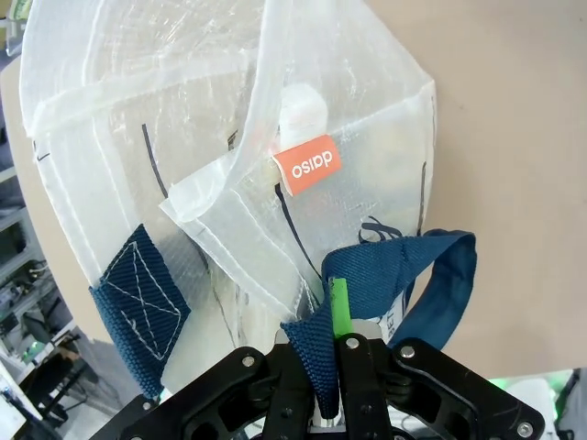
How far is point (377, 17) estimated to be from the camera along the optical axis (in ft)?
0.892

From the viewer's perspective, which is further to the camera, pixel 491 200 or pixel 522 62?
pixel 491 200

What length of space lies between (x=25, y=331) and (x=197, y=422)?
7.774 feet

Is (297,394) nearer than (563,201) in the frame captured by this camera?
Yes

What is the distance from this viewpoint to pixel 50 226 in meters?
0.504

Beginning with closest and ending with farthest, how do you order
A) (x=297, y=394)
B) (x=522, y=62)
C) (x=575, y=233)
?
(x=297, y=394) → (x=522, y=62) → (x=575, y=233)

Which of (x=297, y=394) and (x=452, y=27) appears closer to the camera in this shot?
(x=297, y=394)

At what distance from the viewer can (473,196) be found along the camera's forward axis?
1.069ft

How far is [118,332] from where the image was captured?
10.9 centimetres

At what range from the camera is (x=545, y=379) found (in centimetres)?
40.1

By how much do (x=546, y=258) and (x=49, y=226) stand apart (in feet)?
2.588

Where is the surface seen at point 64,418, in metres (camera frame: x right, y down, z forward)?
(-1.759, 1.468, 1.806)

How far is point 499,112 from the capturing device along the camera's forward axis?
0.926 ft

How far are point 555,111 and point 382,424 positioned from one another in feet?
1.195

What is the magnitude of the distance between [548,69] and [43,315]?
235.1 cm

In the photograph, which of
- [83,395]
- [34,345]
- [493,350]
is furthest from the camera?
[83,395]

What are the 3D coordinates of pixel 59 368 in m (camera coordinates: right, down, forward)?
(-1.561, 0.938, 1.678)

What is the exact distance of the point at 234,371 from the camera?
92mm

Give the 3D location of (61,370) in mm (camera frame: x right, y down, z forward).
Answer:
(-1545, 958, 1685)

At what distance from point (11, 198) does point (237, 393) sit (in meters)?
2.367

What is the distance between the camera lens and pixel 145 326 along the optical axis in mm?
119

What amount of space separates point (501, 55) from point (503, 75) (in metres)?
0.021

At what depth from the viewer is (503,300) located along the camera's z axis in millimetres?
365
